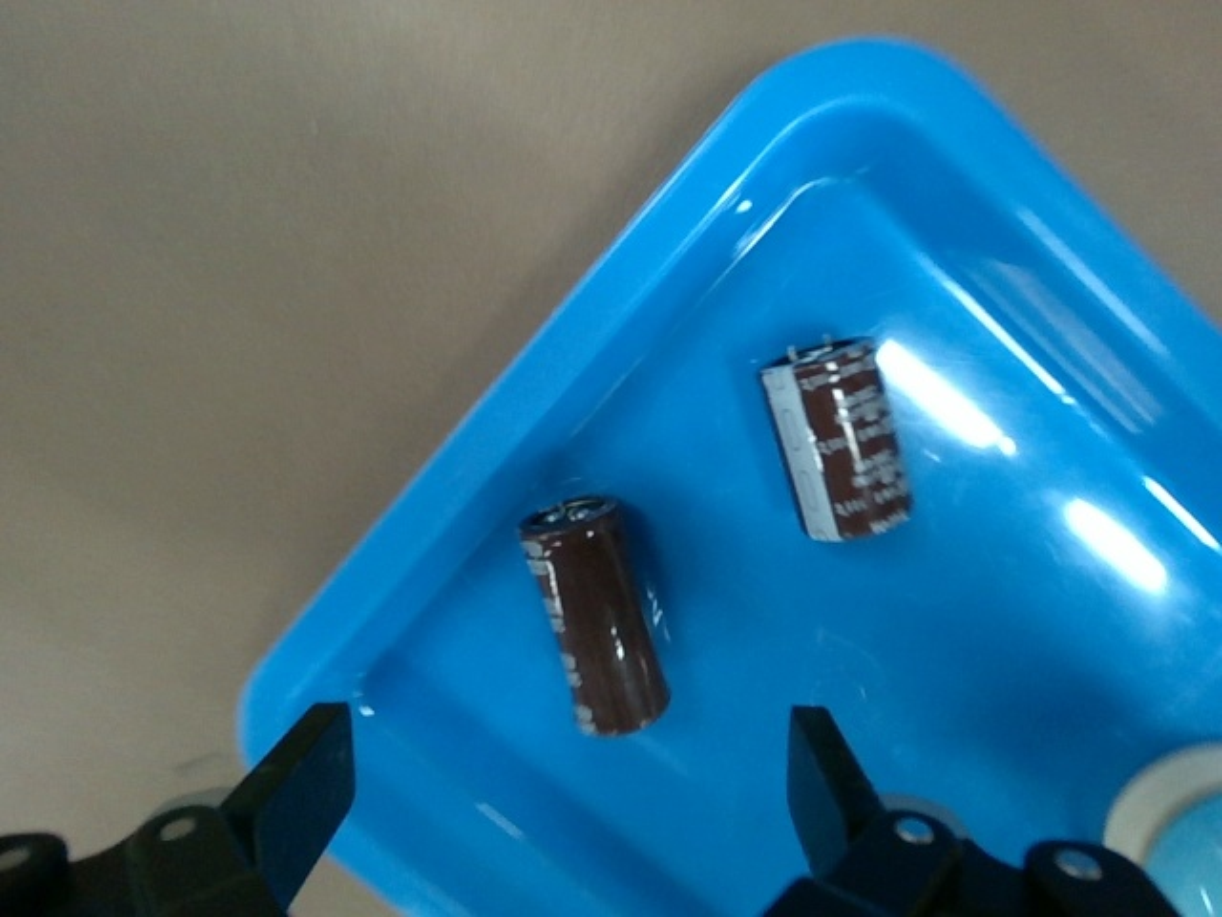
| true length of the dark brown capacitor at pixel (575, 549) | 6.4cm. |
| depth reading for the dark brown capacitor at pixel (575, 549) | 19.0cm. |
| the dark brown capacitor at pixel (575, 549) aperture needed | 2.4cm. |
